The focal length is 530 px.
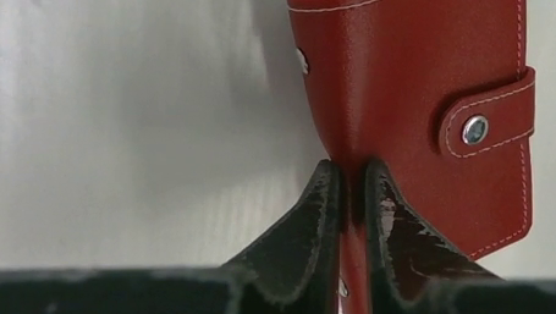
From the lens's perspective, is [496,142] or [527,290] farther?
[496,142]

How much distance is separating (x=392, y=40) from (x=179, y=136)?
0.06 meters

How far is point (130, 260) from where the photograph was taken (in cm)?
15.5

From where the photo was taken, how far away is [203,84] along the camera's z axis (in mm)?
143

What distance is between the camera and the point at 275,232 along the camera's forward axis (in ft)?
0.31

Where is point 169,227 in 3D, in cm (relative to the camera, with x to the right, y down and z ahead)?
(-2.9, 1.9, 15.5)

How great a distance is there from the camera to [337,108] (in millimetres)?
136

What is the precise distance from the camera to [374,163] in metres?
0.13

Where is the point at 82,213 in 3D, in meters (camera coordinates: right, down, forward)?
(-0.049, 0.014, 0.146)

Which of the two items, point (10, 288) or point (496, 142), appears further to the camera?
point (496, 142)

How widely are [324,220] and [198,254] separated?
0.07 meters

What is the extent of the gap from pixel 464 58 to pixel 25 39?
11.1 centimetres

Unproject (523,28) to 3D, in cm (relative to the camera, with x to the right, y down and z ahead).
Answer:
(7.4, -3.8, 14.7)

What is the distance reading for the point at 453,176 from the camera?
158 mm

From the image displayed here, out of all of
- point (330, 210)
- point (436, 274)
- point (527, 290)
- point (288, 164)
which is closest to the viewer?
point (527, 290)

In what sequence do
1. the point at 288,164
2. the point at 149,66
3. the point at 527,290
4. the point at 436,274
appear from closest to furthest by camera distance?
the point at 527,290, the point at 436,274, the point at 149,66, the point at 288,164

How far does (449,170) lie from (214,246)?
0.07m

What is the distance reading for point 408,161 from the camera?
149 millimetres

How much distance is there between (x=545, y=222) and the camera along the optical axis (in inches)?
8.06

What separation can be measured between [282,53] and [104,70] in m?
0.04

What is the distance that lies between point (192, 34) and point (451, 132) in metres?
0.08

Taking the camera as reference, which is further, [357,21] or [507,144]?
[507,144]

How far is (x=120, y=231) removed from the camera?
15.2 cm
